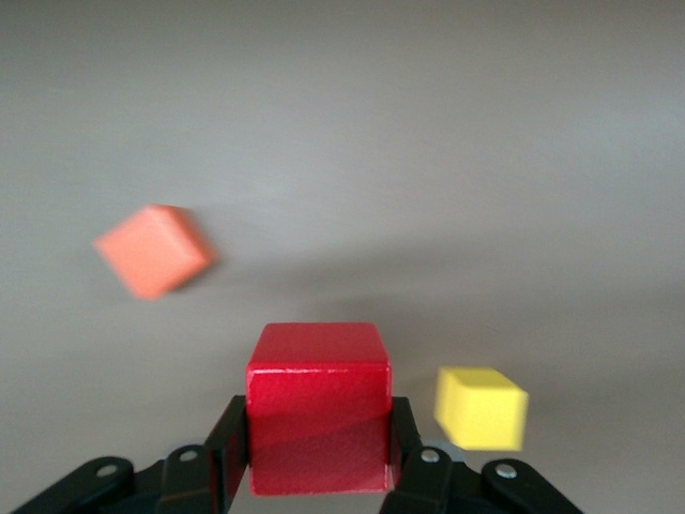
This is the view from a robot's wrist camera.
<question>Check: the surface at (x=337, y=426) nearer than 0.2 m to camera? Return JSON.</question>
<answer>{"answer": true}</answer>
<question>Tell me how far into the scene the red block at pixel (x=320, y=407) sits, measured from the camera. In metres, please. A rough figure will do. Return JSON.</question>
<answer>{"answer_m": 0.15}</answer>
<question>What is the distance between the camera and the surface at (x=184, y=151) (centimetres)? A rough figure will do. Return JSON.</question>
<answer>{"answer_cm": 33}</answer>
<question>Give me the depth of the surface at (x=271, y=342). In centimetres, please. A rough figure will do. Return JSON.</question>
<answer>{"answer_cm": 17}</answer>
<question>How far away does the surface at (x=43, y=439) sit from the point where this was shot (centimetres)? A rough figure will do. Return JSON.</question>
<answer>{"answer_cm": 34}</answer>
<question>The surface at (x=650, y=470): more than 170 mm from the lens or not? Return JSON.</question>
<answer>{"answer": true}</answer>
